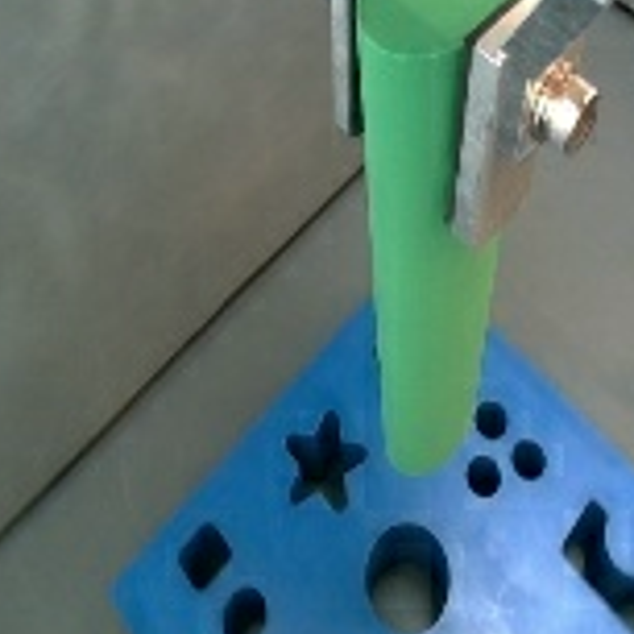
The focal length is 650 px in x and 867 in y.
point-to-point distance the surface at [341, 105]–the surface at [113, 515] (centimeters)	32.3
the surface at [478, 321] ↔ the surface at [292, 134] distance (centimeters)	32.4
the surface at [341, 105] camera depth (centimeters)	14.9
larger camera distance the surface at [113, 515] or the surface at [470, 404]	surface at [113, 515]
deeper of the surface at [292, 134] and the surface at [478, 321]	surface at [292, 134]
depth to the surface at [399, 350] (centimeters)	18.4
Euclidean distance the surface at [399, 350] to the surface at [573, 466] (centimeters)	20.7
